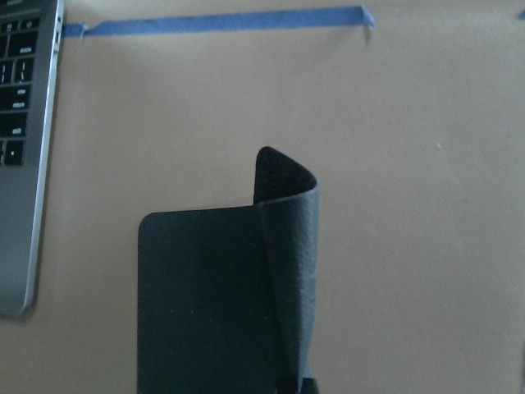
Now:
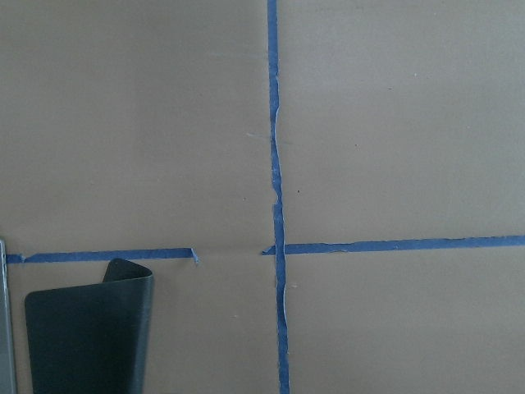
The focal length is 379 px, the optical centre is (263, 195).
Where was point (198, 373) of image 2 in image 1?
[340, 250]
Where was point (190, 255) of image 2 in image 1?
[358, 21]
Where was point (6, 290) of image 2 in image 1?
[54, 71]
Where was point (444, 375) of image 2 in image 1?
out of view
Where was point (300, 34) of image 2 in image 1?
out of view
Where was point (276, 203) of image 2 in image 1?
out of view
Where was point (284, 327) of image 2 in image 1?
out of view
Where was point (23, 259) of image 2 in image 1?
[84, 30]
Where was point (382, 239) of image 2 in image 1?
out of view
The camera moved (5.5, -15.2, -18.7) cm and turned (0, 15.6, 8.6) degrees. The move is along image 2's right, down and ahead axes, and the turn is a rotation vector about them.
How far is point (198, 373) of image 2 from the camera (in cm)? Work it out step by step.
Match in image 1: (340, 250)
Lens distortion: small
Without the rotation = (340, 250) rotated by (0, -15.6, -8.6) degrees = (243, 245)
Parallax in y = 245 − 373 = -128 px
Pixels from centre = 245 − 195 = 50 px
Depth = (focal length × move down − pixels from centre × move ahead) ÷ parallax = (379 × (-15.2) − 50 × (-18.7)) ÷ (-128) = (-5760.8 − (-935)) ÷ (-128) = -4825.8 ÷ (-128) = 37.7 cm
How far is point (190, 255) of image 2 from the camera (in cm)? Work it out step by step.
Match in image 1: (358, 21)
Lens distortion: small
Without the rotation = (358, 21) rotated by (0, -15.6, -8.6) degrees = (227, 20)
Parallax in y = 20 − 255 = -235 px
Pixels from centre = 20 − 195 = -175 px
Depth = (focal length × move down − pixels from centre × move ahead) ÷ parallax = (379 × (-15.2) − (-175) × (-18.7)) ÷ (-235) = (-5760.8 − 3272.5) ÷ (-235) = -9033.3 ÷ (-235) = 38.4 cm
